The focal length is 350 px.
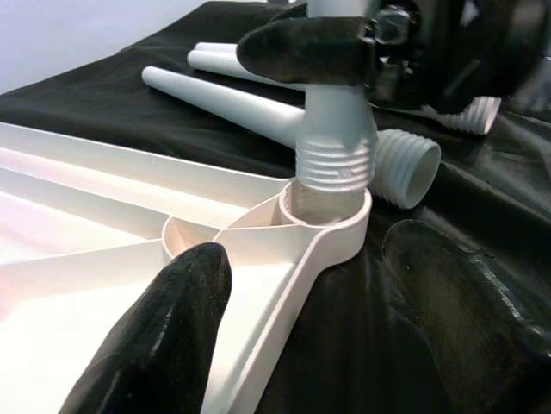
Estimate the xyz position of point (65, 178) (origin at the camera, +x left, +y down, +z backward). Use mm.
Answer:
(185, -22, -298)

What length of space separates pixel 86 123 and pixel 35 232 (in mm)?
166

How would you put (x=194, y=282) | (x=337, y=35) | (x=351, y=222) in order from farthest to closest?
1. (x=351, y=222)
2. (x=337, y=35)
3. (x=194, y=282)

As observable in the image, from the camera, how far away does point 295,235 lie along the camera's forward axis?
19.8cm

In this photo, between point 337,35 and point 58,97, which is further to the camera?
point 58,97

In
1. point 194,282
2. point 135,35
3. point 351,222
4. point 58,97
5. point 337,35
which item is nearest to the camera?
point 194,282

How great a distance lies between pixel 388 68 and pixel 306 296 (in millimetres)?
127

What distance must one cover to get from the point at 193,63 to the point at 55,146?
248mm

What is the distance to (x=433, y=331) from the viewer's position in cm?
8.0

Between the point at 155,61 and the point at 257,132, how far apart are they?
296mm

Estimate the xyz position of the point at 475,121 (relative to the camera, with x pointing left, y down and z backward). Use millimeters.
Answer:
(-171, -73, -304)

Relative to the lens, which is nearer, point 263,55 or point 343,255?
point 263,55

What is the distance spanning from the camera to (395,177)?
0.737ft

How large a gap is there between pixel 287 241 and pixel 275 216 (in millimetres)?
27

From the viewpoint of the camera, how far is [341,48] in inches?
5.60

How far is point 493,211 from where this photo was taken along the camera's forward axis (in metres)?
0.243

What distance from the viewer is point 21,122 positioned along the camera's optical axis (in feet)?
1.316

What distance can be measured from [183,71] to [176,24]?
0.191m

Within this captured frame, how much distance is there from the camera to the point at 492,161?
0.287 m

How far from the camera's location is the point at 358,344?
0.183m

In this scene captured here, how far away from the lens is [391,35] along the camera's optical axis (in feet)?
0.442

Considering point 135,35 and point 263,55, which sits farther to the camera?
point 135,35

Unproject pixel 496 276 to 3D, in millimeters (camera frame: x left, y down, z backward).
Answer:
(-41, 14, -66)
